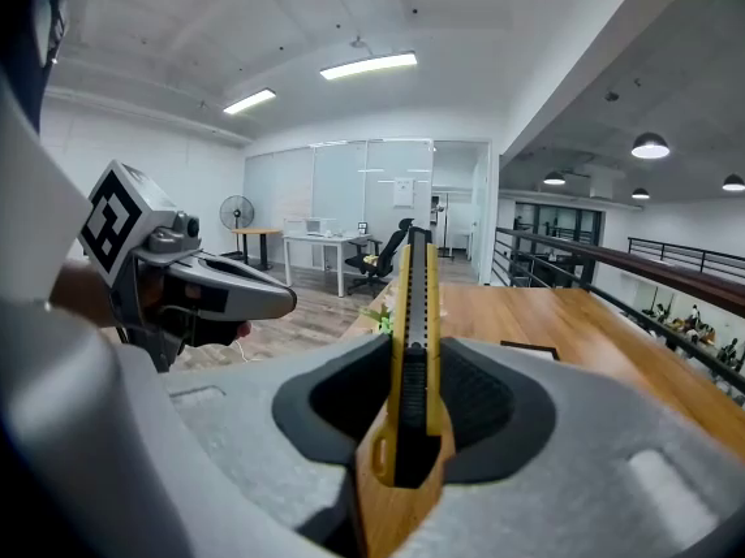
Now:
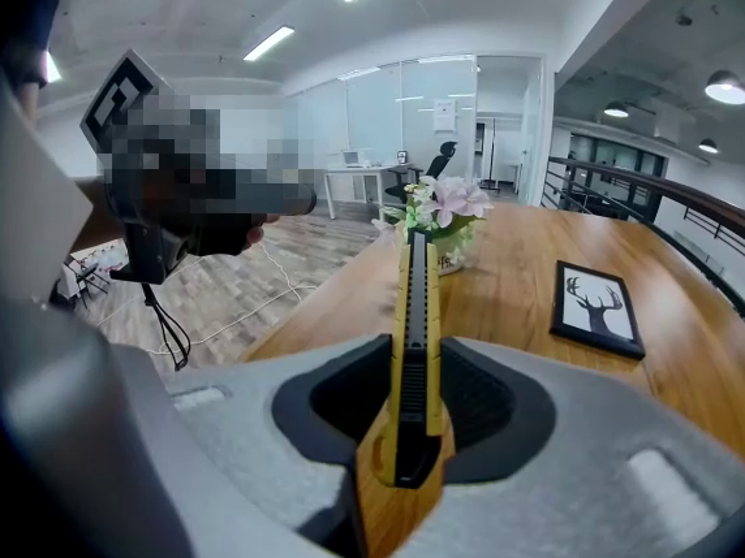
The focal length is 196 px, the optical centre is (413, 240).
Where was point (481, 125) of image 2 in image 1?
[435, 198]
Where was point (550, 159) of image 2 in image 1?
[497, 229]
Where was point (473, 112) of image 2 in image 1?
[429, 187]
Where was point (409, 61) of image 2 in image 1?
[375, 141]
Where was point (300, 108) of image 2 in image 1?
[268, 169]
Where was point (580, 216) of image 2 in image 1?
[523, 291]
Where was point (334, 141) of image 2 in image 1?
[297, 206]
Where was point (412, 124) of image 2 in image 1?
[373, 198]
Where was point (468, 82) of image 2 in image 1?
[425, 160]
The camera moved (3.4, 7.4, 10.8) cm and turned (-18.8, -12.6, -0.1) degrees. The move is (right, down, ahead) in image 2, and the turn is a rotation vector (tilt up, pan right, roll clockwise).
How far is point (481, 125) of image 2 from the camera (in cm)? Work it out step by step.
Same point in image 1: (435, 198)
Lens distortion: too large to triangulate
Depth by eye ≈ 409.0 cm
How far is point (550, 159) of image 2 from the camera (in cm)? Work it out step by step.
Same point in image 1: (497, 229)
Lens distortion: too large to triangulate
Depth by eye ≈ 240.9 cm
